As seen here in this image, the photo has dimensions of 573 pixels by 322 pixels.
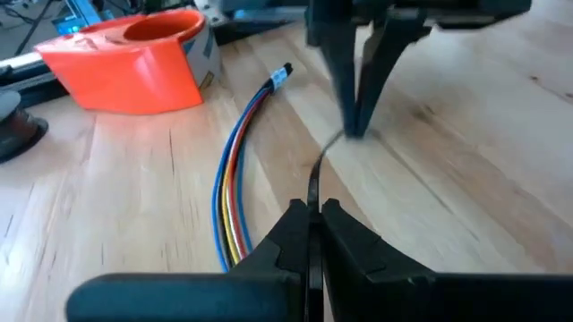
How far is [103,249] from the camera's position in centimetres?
17.9

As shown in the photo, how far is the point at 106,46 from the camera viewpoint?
0.243 m

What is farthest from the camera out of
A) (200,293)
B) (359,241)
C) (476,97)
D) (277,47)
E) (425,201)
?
(277,47)

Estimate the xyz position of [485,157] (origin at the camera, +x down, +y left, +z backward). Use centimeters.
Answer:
(-0.4, -12.4, -18.0)

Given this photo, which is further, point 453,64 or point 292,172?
point 453,64

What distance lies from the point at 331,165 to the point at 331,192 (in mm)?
23

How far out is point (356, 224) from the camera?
0.275 feet

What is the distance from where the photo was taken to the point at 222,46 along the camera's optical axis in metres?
0.349

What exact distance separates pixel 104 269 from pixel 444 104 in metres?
0.257

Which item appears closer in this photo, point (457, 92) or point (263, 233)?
point (263, 233)

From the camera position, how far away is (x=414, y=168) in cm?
18.4

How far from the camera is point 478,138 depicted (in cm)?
19.2

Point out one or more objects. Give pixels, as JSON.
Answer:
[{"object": "cables", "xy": [235, 170]}]

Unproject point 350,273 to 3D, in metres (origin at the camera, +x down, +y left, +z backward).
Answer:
(0.025, -0.014, -0.067)

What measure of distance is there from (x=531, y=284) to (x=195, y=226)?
172 mm

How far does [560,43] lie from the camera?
0.249m

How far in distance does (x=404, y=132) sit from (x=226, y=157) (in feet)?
0.426

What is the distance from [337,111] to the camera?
0.234 m
